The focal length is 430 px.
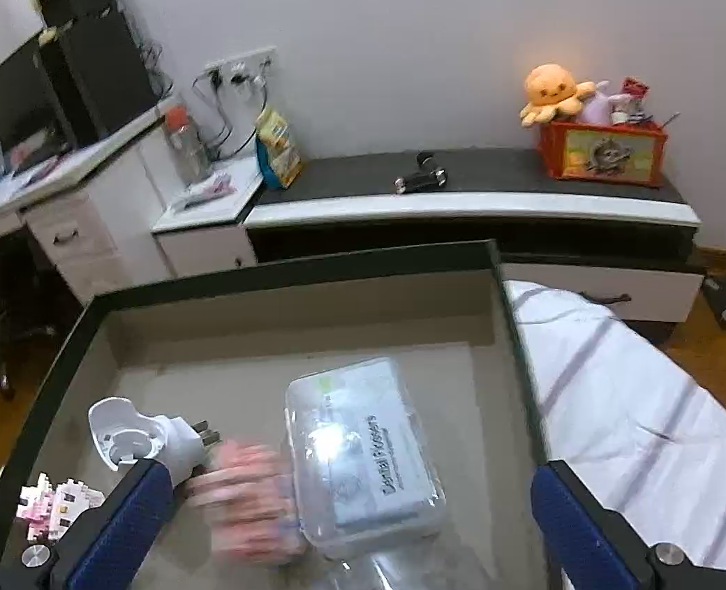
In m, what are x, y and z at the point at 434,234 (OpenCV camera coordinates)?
(0.174, -0.150, 1.038)

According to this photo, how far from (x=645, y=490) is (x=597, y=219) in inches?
34.30

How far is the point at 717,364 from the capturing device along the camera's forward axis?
0.937 meters

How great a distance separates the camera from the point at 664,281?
36.30 inches

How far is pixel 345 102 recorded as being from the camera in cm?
120.2

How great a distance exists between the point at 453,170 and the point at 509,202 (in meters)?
0.221

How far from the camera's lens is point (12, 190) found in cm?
103.0

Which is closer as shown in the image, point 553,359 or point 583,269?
point 553,359

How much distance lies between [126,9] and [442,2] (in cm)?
97.3

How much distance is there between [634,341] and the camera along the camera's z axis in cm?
23.0

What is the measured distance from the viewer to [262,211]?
112.9 cm

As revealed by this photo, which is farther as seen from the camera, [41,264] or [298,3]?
[41,264]

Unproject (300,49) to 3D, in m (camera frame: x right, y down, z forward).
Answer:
(-0.173, -0.721, 1.105)

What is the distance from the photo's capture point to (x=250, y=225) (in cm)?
109.8

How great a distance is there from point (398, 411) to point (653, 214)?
981 millimetres

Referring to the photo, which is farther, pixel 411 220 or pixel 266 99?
pixel 266 99

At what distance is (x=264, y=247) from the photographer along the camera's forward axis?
116.6cm
